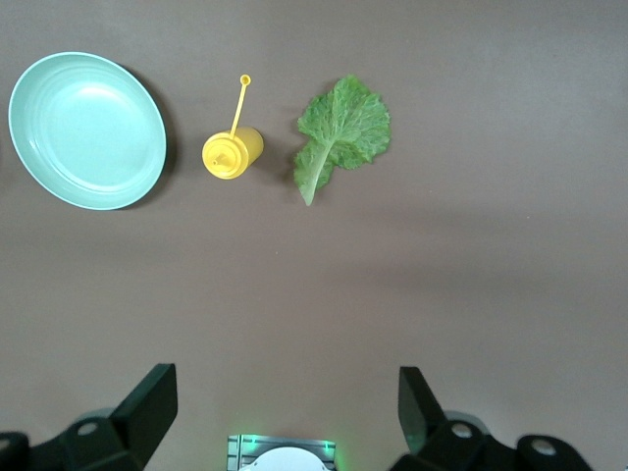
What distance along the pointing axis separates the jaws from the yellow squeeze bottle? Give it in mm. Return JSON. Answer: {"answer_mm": 230}
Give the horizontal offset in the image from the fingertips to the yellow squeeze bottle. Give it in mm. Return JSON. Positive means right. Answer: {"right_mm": -73}
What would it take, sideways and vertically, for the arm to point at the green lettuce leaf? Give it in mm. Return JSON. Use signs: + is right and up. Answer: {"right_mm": 53, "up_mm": 171}
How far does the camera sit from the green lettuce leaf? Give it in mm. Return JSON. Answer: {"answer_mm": 498}
